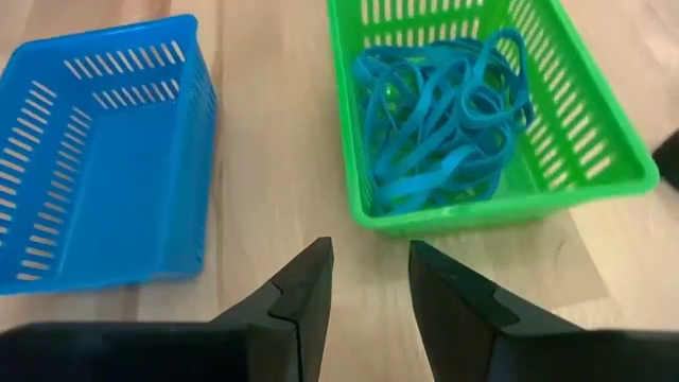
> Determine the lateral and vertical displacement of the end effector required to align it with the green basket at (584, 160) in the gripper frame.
9.9 centimeters right, then 1.4 centimeters up.
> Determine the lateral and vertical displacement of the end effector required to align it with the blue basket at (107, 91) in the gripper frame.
16.8 centimeters left, then 3.7 centimeters up.
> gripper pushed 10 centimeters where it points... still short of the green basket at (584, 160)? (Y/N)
N.
